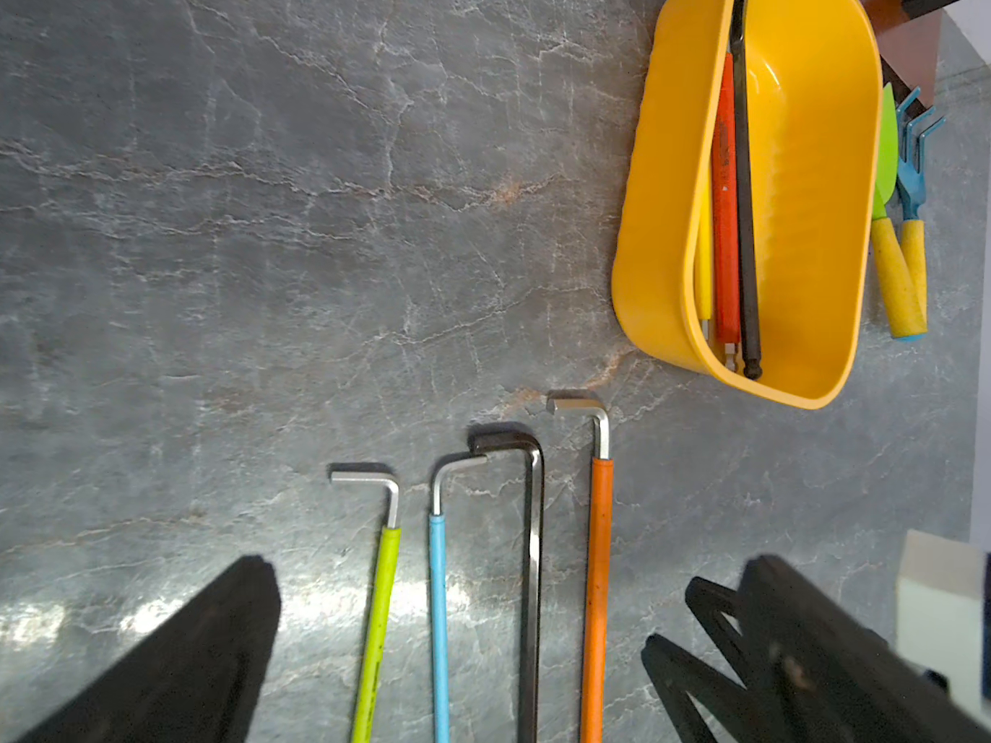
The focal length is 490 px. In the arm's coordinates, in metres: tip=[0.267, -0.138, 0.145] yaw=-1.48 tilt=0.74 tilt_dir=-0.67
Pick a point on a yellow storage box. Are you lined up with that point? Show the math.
Yellow storage box: pixel (809, 36)
Going straight down, the gripper lands at: (335, 445)
Error right in the image ≈ 0.293 m
Error up in the image ≈ 0.228 m
Image right, in the arm's axes = (cos(yaw), sin(yaw)) = (cos(-1.48), sin(-1.48)) = (0.091, -0.996)
Image up, in the arm's axes = (-sin(yaw), cos(yaw)) = (0.996, 0.091)
Move = error right × image right + error up × image up = 0.293 × (0.091, -0.996) + 0.228 × (0.996, 0.091) = (0.254, -0.271) m
Target = tip + move = (0.267, -0.138) + (0.254, -0.271) = (0.521, -0.409) m
Distance to move = √(0.254² + (-0.271)²) = 0.371 m
Lined up (within 0.02 m)? 0.371 ≥ 0.02, so no
